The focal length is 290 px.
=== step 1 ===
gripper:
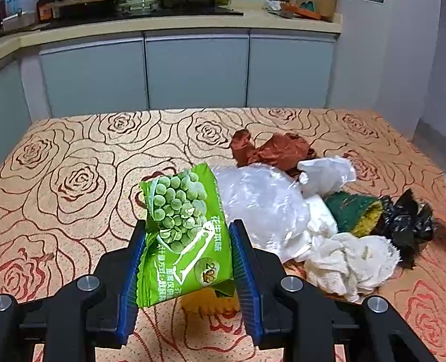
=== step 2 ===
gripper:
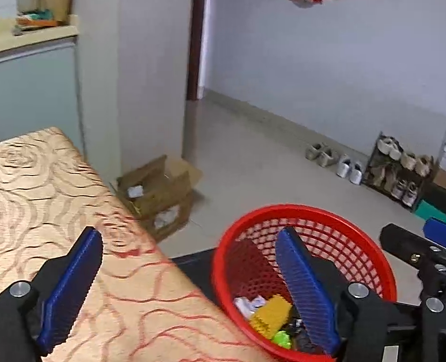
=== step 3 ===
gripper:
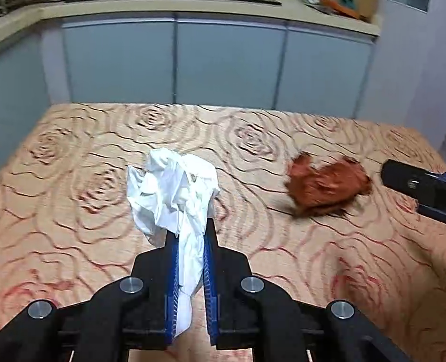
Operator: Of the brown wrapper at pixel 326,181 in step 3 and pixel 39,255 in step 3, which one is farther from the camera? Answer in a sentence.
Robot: Of pixel 39,255 in step 3 and the brown wrapper at pixel 326,181 in step 3, the one with the larger depth is the brown wrapper at pixel 326,181 in step 3.
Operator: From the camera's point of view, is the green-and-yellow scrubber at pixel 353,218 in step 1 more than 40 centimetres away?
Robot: no
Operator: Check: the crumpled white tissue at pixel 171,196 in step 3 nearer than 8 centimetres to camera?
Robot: no
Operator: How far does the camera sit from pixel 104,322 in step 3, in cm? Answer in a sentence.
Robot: Pixel 104,322 in step 3 lies at roughly 6.0 centimetres from the camera.
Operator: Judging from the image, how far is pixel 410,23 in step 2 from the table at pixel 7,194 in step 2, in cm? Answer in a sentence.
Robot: The real-world distance between pixel 410,23 in step 2 and the table at pixel 7,194 in step 2 is approximately 190.8 centimetres.
